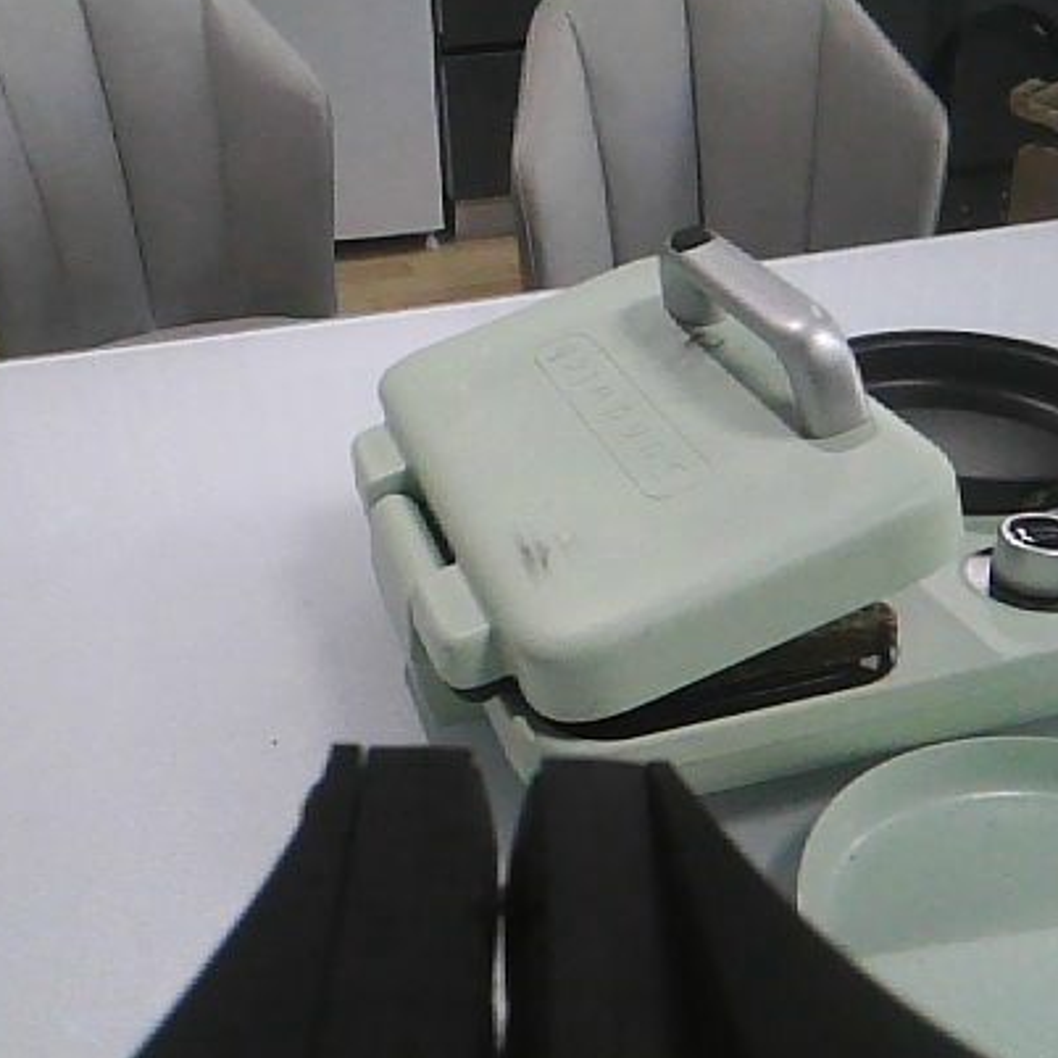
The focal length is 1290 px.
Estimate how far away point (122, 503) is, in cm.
71.4
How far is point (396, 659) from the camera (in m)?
0.58
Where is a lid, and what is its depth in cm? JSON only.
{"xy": [656, 496], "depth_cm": 46.1}
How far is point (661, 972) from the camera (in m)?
0.09
